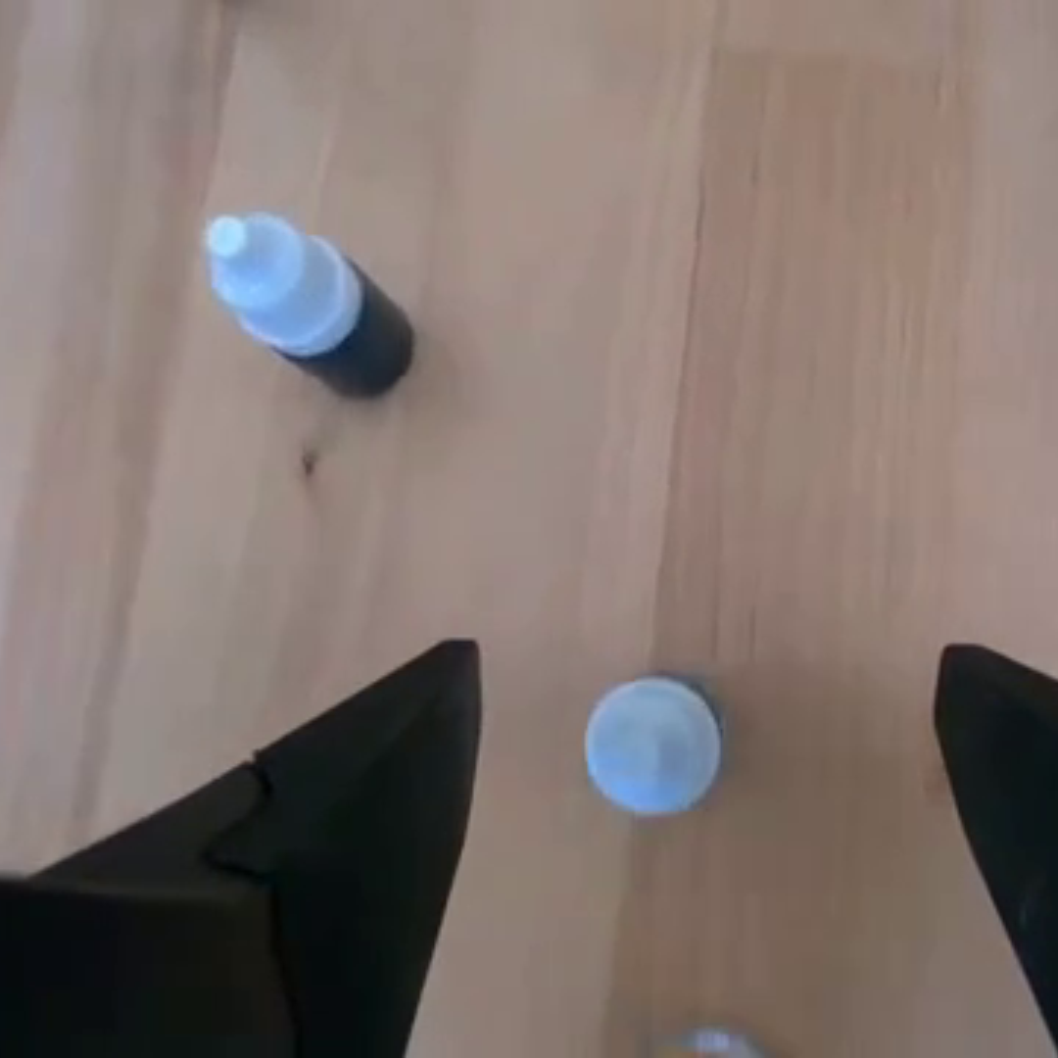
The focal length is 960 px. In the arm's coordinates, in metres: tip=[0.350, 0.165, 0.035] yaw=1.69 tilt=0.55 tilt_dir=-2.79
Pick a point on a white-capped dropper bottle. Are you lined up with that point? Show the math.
White-capped dropper bottle: at (648, 742)
Spot straight below the gripper: (734, 688)
Error right in the image: about -0.010 m
Error up in the image: about -0.007 m
Image right, in the arm's axes = (cos(yaw), sin(yaw)) = (cos(1.69), sin(1.69)) = (-0.119, 0.993)
Image up, in the arm's axes = (-sin(yaw), cos(yaw)) = (-0.993, -0.119)
Move = error right * image right + error up * image up = -0.010 * (-0.119, 0.993) + (-0.007) * (-0.993, -0.119) = (0.008, -0.009) m
Goal = tip + move = (0.350, 0.165) + (0.008, -0.009) = (0.358, 0.156) m
Distance to move = sqrt(0.008^2 + (-0.009)^2) = 0.012 m
Lined up (within 0.02 m)? 0.012 < 0.02, so yes
